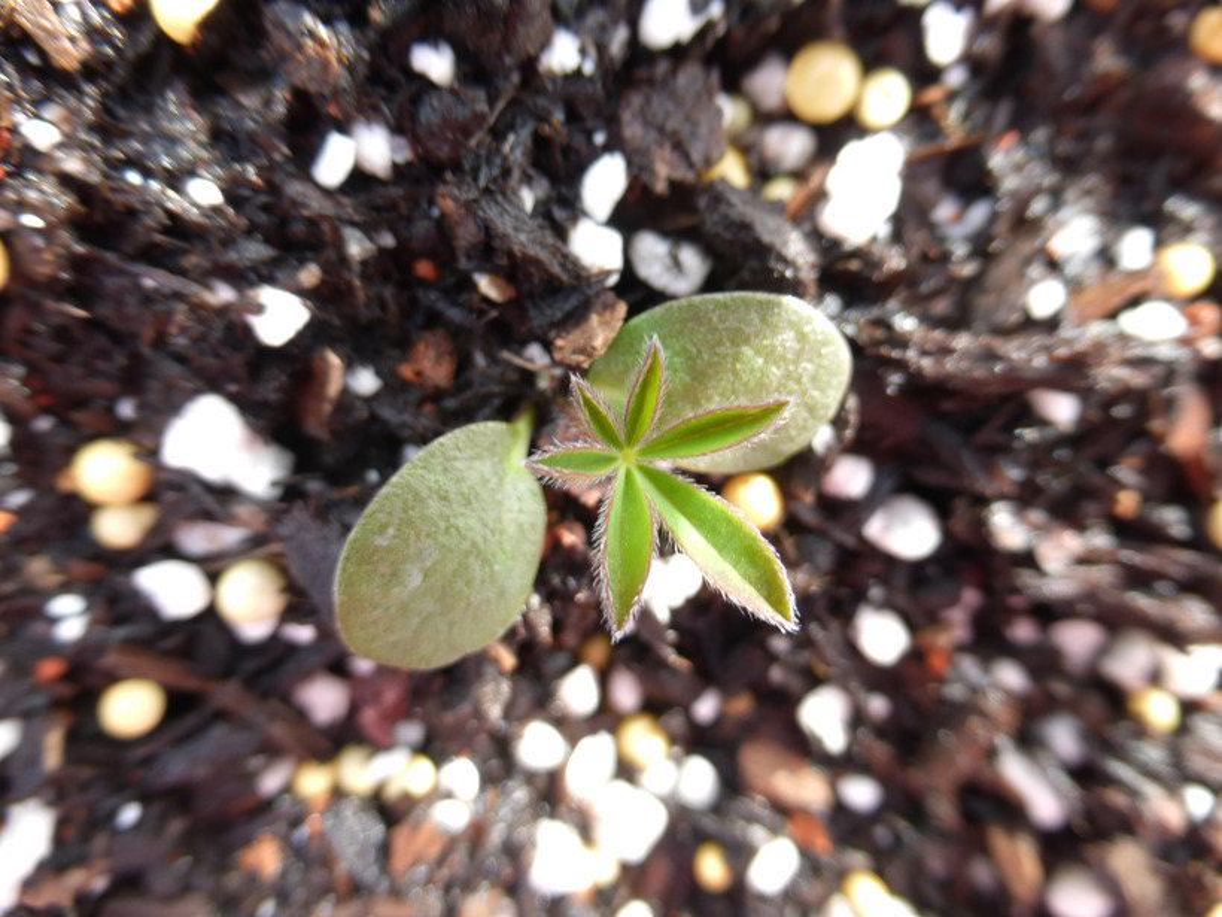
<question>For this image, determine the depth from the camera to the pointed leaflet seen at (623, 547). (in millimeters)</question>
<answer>44 millimeters</answer>
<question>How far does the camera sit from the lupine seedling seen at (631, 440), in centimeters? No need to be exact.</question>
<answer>5 centimeters</answer>
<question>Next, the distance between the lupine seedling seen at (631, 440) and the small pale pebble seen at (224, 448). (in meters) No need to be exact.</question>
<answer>0.02 meters</answer>
